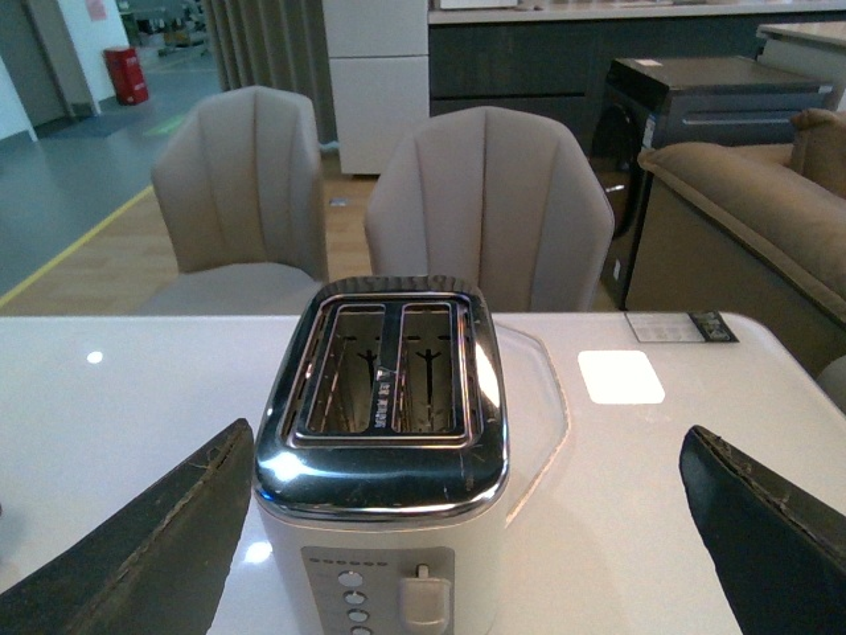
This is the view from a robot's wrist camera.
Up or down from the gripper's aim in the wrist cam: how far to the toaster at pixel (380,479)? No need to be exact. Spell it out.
Down by fourteen centimetres
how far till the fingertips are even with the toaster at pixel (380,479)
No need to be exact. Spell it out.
Twelve centimetres
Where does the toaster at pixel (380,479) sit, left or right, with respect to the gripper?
Left
